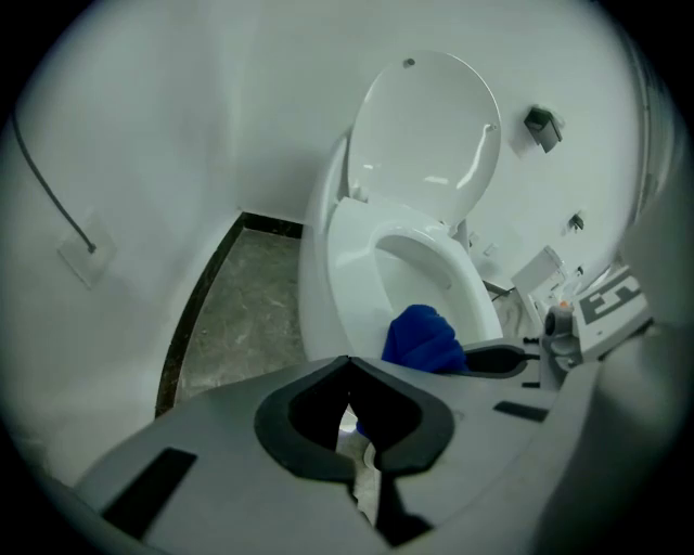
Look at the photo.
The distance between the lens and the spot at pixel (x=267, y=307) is 548mm.
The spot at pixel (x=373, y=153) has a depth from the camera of 283mm.
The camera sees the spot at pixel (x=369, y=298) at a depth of 192mm.
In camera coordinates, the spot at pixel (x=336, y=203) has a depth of 296mm.
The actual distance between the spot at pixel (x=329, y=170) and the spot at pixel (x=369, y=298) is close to 238mm.
